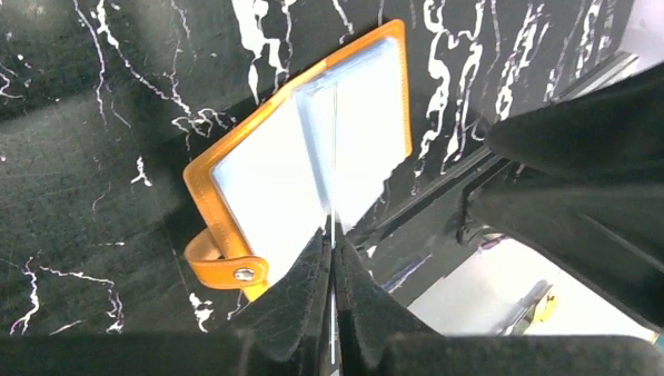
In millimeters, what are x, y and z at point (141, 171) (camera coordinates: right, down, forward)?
(-85, -7, 216)

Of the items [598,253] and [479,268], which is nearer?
[598,253]

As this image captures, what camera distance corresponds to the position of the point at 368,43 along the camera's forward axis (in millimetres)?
271

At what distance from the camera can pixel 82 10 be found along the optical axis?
170 millimetres

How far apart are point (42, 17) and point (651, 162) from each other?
0.689 feet

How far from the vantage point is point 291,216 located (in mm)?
268

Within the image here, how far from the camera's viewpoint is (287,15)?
0.231 meters

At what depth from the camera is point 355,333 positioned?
7.3 centimetres

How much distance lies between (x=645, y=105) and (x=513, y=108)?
0.868 feet

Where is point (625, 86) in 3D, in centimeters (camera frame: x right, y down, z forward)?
(12.5, -4.3, 20.2)

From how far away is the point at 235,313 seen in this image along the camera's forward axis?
30.6 centimetres

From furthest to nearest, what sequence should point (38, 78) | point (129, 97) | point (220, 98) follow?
point (220, 98), point (129, 97), point (38, 78)

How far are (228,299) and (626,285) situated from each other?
0.213 metres

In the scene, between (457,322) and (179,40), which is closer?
(179,40)

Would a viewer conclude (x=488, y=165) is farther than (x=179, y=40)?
Yes

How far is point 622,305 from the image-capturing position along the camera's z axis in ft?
0.577

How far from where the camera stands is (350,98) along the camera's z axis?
270mm

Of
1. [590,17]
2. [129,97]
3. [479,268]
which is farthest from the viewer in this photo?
[479,268]

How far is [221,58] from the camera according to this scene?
0.712ft

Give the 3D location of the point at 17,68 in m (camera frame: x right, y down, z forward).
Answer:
(-0.108, -0.041, 0.165)

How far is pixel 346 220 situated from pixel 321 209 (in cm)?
3.1

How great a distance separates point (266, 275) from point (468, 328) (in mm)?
529

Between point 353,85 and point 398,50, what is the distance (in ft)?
0.129
